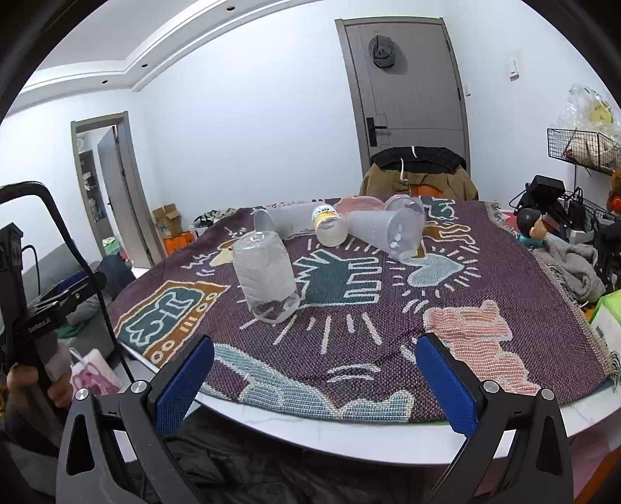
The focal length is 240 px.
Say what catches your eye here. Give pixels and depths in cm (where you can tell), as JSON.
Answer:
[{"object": "grey cloth", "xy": [571, 268]}, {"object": "yellow-and-white can", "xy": [330, 227], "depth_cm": 46.5}, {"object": "patterned cloth", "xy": [485, 279], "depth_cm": 28.9}, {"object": "clear plastic cup", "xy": [265, 277]}]

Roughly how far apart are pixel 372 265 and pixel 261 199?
1.939m

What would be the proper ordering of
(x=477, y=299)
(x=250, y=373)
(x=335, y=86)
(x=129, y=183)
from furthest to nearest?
1. (x=129, y=183)
2. (x=335, y=86)
3. (x=477, y=299)
4. (x=250, y=373)

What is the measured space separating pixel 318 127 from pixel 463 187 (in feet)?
4.118

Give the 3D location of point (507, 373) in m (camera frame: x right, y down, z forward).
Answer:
(0.189, 0.105, 0.158)

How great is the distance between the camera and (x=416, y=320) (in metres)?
0.243

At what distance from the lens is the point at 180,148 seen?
203.0cm

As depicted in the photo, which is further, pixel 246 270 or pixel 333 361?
pixel 246 270

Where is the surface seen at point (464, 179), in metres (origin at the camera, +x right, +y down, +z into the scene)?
(0.708, -0.414, 0.916)

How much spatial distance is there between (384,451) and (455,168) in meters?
1.180

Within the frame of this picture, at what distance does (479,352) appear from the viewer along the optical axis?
19.5 centimetres

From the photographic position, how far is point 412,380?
0.624 ft

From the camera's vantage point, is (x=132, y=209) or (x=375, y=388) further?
(x=132, y=209)

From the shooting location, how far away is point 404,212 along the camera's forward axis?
36.3cm

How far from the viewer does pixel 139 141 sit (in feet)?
6.785

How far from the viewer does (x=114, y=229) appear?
273.5 cm

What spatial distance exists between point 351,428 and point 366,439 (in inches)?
0.66

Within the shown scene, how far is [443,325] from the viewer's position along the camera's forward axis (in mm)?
234
